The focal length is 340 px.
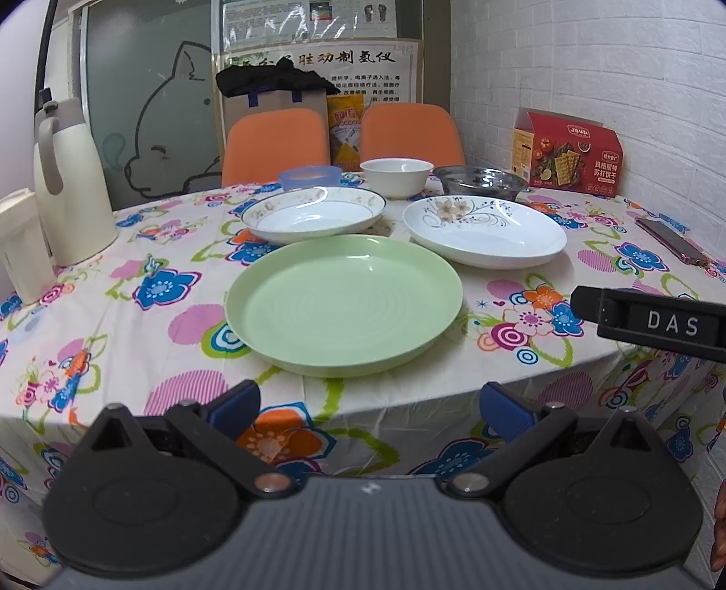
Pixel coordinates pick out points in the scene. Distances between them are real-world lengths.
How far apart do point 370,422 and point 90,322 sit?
289 millimetres

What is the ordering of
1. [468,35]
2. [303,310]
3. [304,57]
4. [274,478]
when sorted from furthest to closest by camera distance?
[304,57] > [468,35] > [303,310] > [274,478]

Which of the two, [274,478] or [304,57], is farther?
[304,57]

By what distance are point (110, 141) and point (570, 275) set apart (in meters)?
1.951

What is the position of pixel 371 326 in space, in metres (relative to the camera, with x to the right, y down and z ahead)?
(-0.002, 0.017, 0.243)

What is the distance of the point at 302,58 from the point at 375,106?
0.556m

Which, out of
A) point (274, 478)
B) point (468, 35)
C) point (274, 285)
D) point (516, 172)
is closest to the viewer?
point (274, 478)

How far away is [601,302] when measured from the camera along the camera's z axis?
0.346ft

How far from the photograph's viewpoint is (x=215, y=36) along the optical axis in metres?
1.030

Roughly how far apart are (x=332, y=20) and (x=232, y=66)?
1.583 ft

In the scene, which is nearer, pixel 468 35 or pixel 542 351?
pixel 542 351

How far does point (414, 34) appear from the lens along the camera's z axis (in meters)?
1.179

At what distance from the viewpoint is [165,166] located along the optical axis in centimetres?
134.9

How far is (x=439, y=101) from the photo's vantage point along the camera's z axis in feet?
4.572

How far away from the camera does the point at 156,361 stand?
8.16 inches

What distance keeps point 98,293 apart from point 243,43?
4.636ft

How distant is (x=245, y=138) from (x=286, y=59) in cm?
55.5

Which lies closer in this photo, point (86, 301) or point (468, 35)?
point (86, 301)

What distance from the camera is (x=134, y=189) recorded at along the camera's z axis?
4.453 feet

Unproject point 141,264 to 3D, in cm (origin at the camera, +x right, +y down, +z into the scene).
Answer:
(-28.7, -4.6, 34.3)

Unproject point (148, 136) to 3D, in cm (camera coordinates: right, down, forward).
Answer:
(-111.4, -81.5, 124.0)

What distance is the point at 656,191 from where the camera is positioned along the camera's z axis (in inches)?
19.04

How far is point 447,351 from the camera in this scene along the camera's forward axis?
0.217 meters
